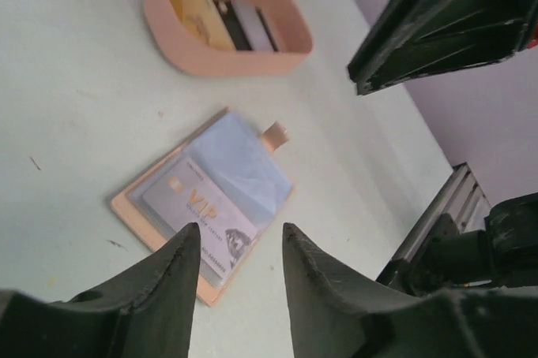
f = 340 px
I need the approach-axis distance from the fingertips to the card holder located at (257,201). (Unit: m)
~0.102 metres
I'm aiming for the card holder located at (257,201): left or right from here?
Right
